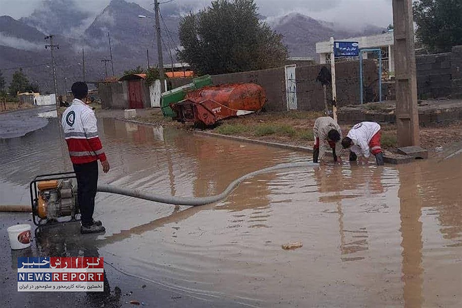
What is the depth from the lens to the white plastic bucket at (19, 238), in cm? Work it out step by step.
Opposite edges: (19, 224), (19, 249)
Physical span across the view: about 27.5 cm
Span in the image = 249 - 224 = 25 px
Focal length: about 500 px
Depth = focal length * physical span / span in the image = 500 * 27.5 / 25 = 550.0 cm
